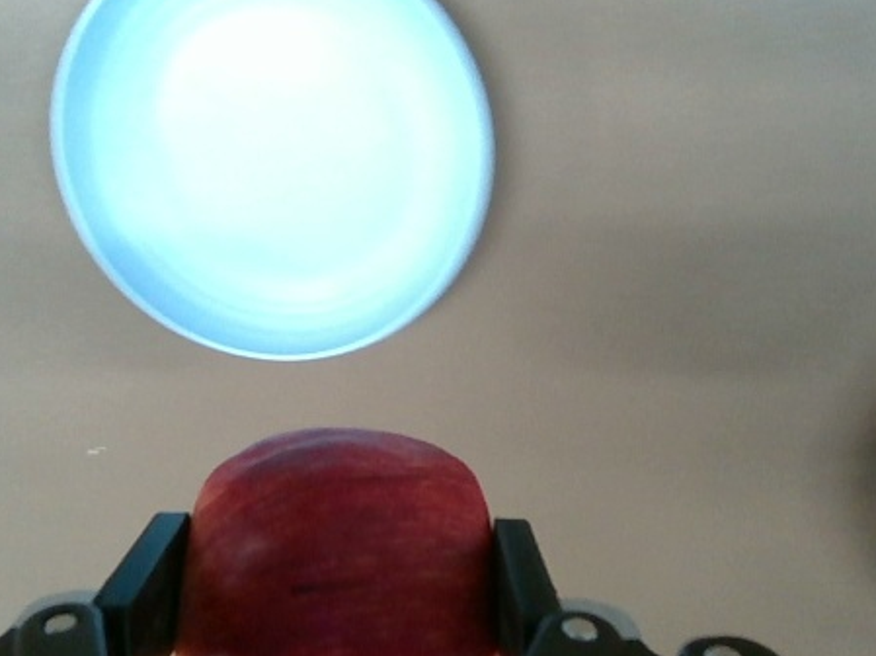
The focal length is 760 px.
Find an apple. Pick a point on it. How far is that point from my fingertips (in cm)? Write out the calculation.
Where the fingertips would meet: at (341, 579), depth ≈ 16.4 cm
Apple: at (336, 627), depth ≈ 12.8 cm
Ahead = object depth - fingertip depth = 12.8 - 16.4 = -3.6 cm
Right of the fingertips ≈ 0.2 cm
Down from the fingertips ≈ -0.6 cm
Distance = sqrt(ahead^2 + right^2 + down^2) = sqrt((-3.6)^2 + 0.2^2 + (-0.6)^2) = 3.7 cm
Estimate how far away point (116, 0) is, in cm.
32.8
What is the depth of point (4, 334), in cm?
41.8
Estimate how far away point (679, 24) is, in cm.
32.5
